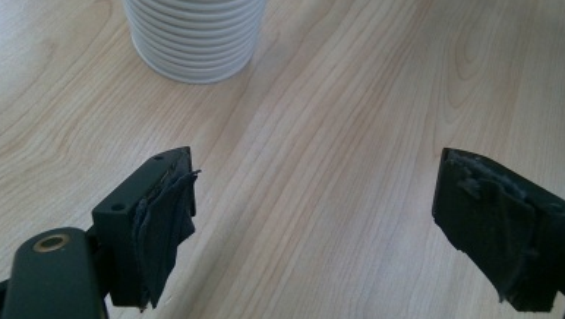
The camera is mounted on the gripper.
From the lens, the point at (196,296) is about 14 centimetres away.
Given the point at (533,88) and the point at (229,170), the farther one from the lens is the point at (533,88).
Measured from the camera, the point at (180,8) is 13 centimetres away.
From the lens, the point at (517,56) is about 26 centimetres away.
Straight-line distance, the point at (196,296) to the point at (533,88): 29 centimetres.
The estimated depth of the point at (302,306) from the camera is 15 centimetres.
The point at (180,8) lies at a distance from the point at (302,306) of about 15 centimetres.
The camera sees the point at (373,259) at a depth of 17 centimetres.
